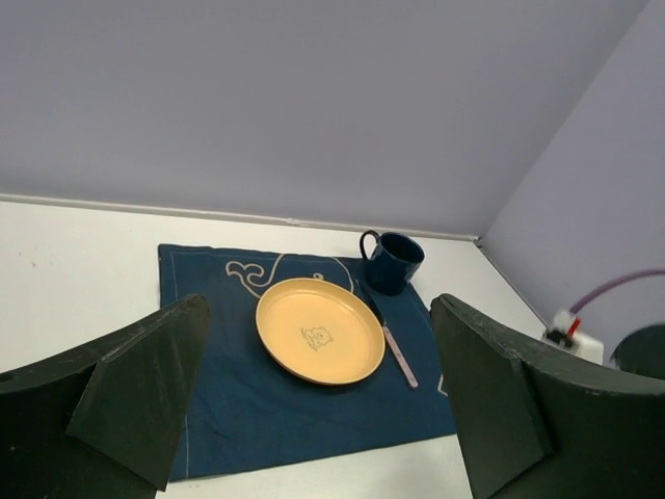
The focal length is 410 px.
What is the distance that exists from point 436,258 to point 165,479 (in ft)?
2.826

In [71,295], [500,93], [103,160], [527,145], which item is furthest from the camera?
[527,145]

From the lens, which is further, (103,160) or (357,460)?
(103,160)

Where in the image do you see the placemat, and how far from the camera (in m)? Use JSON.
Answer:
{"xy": [249, 416], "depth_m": 0.477}

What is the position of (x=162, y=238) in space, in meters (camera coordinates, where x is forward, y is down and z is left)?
(0.662, -0.027, 0.283)

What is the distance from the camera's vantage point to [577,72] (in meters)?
0.835

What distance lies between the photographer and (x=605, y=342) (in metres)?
0.817

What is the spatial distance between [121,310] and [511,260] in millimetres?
879

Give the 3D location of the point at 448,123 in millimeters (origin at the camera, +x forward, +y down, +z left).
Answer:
(822, -268, -229)

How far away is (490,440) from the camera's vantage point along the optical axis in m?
0.097

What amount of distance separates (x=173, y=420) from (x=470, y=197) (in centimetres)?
96.4

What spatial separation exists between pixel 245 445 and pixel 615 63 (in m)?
0.975

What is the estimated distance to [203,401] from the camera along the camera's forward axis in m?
0.470

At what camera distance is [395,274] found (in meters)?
0.732

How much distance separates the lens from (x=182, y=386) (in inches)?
4.98

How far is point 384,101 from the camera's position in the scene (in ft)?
2.446

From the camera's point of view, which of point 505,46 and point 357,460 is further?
point 505,46

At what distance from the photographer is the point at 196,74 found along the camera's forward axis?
614 mm
